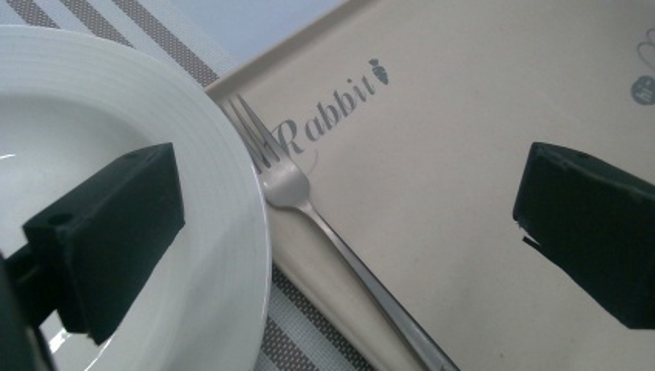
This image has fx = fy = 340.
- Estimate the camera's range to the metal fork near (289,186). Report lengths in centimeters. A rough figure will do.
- About 17 centimeters
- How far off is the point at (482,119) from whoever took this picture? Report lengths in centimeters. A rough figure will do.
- About 20 centimeters
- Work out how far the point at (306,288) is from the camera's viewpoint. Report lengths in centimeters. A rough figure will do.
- About 15 centimeters
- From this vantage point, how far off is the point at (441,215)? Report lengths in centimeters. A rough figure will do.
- About 18 centimeters
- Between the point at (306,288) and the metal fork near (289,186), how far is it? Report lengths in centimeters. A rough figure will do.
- About 5 centimeters
